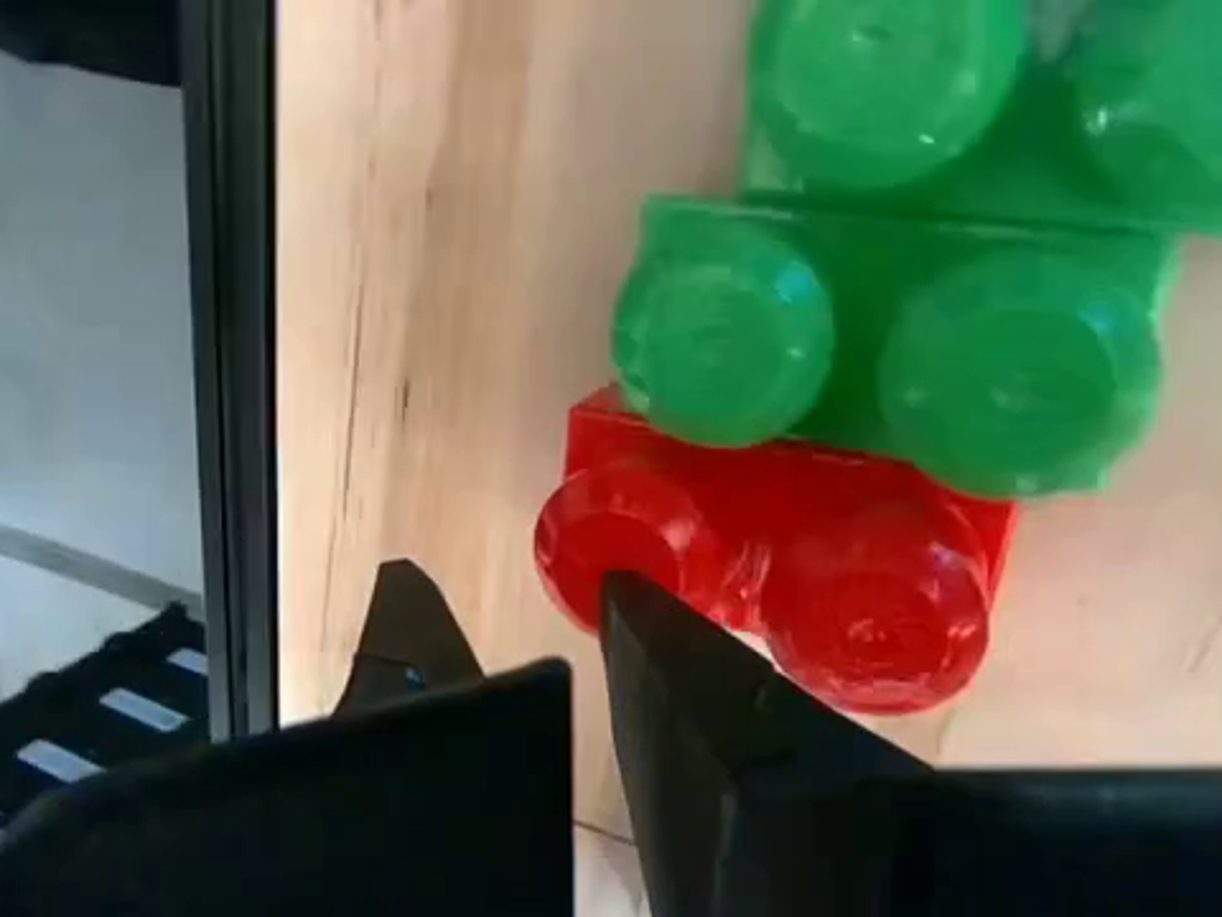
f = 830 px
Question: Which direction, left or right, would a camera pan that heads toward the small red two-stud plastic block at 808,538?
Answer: right

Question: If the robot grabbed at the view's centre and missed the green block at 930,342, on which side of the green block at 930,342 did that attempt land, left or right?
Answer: left

